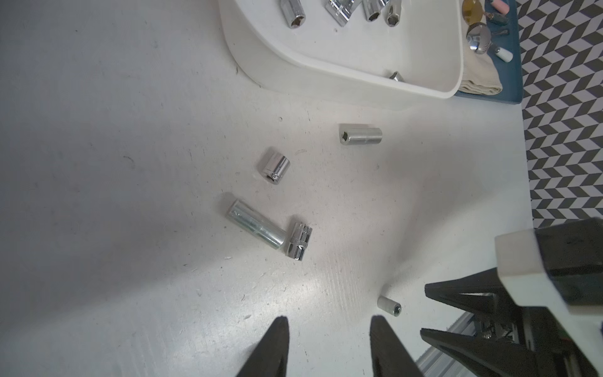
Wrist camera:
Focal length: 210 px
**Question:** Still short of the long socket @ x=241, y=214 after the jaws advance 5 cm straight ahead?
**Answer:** Yes

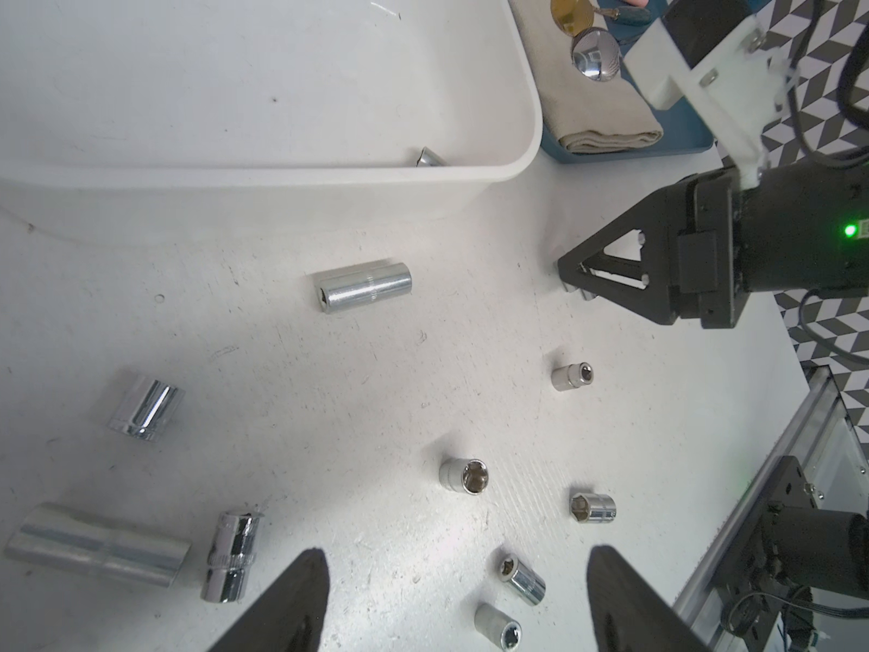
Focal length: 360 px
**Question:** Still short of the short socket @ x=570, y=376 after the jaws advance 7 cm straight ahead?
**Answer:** Yes

